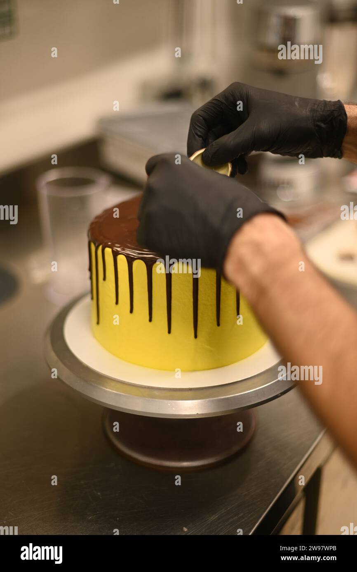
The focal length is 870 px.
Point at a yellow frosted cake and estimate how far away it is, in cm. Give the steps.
Pixel: (162, 303)
Edge pixels: (88, 245), (238, 360)
Size in the image = sqrt((238 - 88)**2 + (360 - 245)**2) = 189 px
True size ~ 22.5 cm
Depth = focal length * true size / size in the image = 870 * 22.5 / 189 = 103.6 cm
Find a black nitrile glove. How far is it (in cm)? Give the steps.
Pixel: (265, 126)
Edge pixels: (189, 127), (345, 124)
Size in the image = sqrt((345 - 189)**2 + (127 - 124)**2) = 156 px
True size ~ 19.6 cm
Depth = focal length * true size / size in the image = 870 * 19.6 / 156 = 109.3 cm
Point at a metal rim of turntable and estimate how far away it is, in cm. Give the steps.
Pixel: (156, 395)
Edge pixels: (48, 364), (289, 390)
Size in the image = sqrt((289 - 48)**2 + (390 - 364)**2) = 242 px
True size ~ 27.6 cm
Depth = focal length * true size / size in the image = 870 * 27.6 / 242 = 99.2 cm
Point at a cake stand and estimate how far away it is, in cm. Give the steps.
Pixel: (163, 397)
Edge pixels: (46, 358), (254, 426)
Size in the image = sqrt((254 - 46)**2 + (426 - 358)**2) = 219 px
True size ~ 26.5 cm
Depth = focal length * true size / size in the image = 870 * 26.5 / 219 = 105.3 cm
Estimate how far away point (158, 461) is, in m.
1.075
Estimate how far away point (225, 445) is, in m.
1.092
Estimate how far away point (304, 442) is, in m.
1.128
